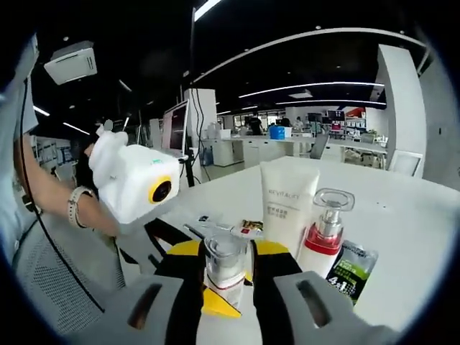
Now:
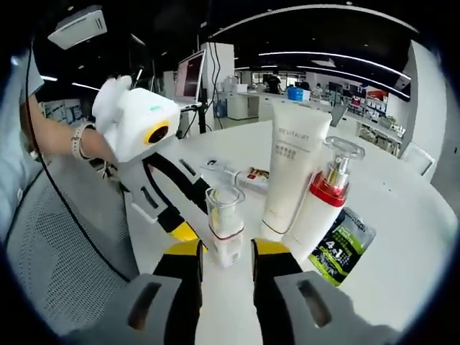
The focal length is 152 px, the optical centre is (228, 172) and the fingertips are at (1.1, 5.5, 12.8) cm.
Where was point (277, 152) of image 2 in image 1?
[270, 213]
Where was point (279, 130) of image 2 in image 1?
[269, 191]
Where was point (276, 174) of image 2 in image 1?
[271, 233]
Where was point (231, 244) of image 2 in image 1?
[231, 293]
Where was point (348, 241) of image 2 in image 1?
[351, 272]
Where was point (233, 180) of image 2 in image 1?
[229, 234]
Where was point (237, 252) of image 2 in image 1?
[237, 300]
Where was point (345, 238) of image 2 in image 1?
[347, 269]
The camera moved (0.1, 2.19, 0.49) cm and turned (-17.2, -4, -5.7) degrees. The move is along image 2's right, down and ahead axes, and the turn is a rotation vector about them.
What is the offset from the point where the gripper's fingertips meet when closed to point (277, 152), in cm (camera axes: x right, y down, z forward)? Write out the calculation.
Same point in image 1: (270, 213)
Lens distortion: too large to triangulate
Depth ≈ 14.7 cm
Right of the camera ≈ 5.0 cm
Down from the camera ≈ -2.0 cm
Offset = (right, down, depth) − fingertips = (5.0, -2.0, 14.7) − (1.1, 5.5, 12.8) = (3.9, -7.5, 1.9) cm
If I closed now, would that point be between the fingertips? no
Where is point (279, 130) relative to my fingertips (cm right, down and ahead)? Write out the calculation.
Same point in image 1: (269, 191)
Lens distortion: too large to triangulate
Depth ≈ 13.9 cm
Right of the camera ≈ 5.0 cm
Down from the camera ≈ -4.1 cm
Offset = (right, down, depth) − fingertips = (5.0, -4.1, 13.9) − (1.1, 5.5, 12.8) = (3.9, -9.6, 1.1) cm
If I closed now, would that point be between the fingertips? no
